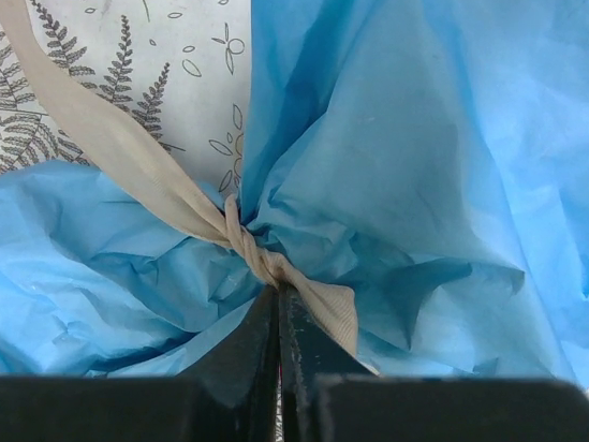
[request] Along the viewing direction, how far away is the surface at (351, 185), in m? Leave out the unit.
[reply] 0.139
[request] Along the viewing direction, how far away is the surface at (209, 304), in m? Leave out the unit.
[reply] 0.148
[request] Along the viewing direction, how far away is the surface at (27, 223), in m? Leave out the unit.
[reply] 0.143
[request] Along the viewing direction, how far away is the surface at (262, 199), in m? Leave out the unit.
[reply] 0.145
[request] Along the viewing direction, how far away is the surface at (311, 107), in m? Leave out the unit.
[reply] 0.162
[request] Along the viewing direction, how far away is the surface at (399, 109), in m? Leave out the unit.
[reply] 0.137
